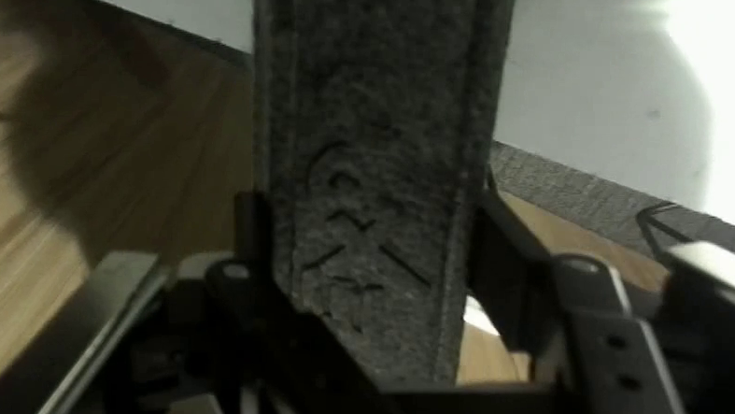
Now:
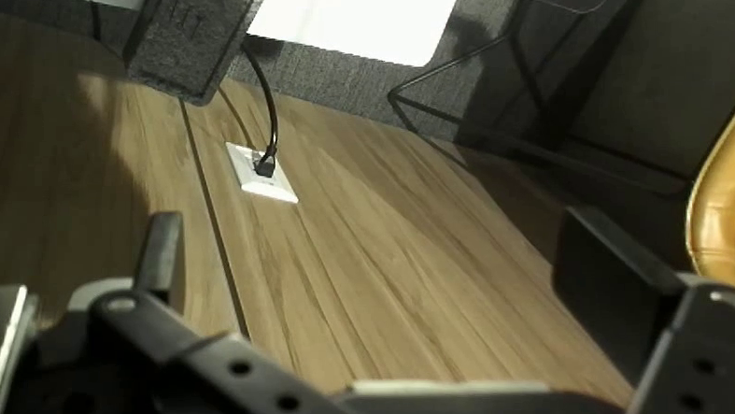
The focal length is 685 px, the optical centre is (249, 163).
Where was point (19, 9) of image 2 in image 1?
[224, 49]
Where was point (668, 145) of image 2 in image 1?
out of view
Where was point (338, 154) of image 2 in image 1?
hidden
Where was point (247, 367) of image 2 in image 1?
on the gripper
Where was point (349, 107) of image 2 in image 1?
[578, 215]
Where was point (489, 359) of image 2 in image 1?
out of view
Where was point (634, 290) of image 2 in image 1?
on the gripper
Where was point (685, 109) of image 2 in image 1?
out of view
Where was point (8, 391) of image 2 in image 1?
on the gripper
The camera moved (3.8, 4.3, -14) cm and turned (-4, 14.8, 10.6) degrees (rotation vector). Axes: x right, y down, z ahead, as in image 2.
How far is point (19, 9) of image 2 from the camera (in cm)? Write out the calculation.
Match in image 1: (224, 49)
Lens distortion: small
Without the rotation = (224, 49) rotated by (4, -14.8, -10.6) degrees = (13, 16)
Disparity in y = 16 - 9 = 7 px, too small to triangulate
Estimated depth ≈ 123.9 cm
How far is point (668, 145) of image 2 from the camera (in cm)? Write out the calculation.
Match in image 1: out of view, so can't triangulate
Estimated depth ≈ 128.4 cm
